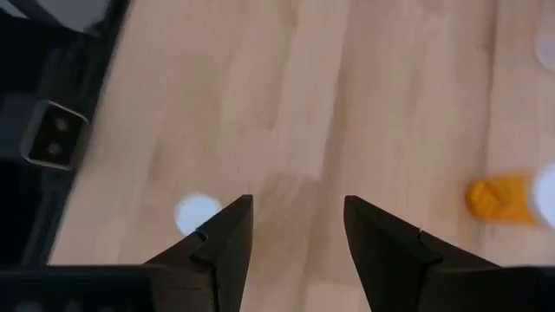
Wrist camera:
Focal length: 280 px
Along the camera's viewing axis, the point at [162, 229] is 22.9 centimeters out.
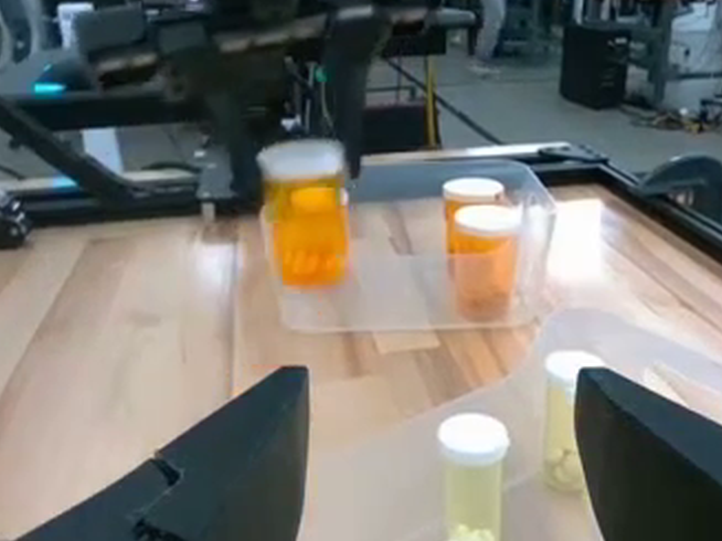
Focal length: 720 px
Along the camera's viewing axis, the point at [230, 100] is 36.7 centimeters out.
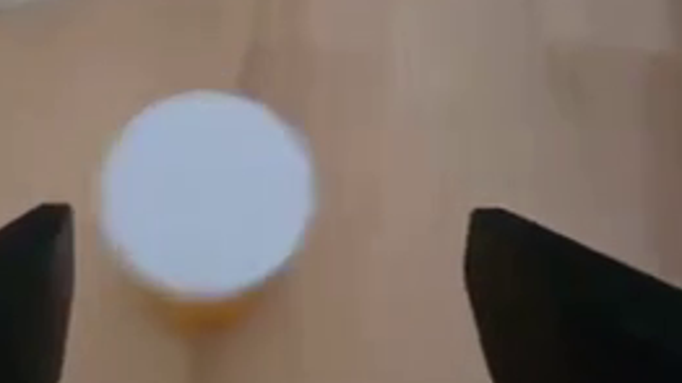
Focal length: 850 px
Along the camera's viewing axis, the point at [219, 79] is 25.6 centimeters out.
